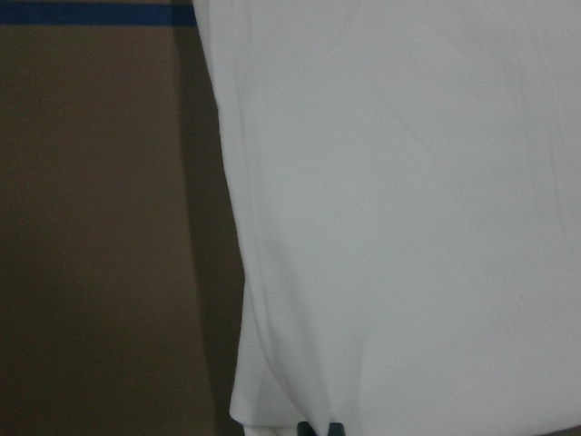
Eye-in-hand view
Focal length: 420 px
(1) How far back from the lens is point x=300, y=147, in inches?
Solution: About 7.4 in.
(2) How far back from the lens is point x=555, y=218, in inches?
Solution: About 8.3 in.
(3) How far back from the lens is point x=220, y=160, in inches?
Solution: About 7.2 in.
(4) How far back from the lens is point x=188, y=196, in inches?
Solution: About 7.0 in.
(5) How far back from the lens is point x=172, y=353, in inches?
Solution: About 6.7 in.
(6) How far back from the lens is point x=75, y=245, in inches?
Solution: About 6.6 in.
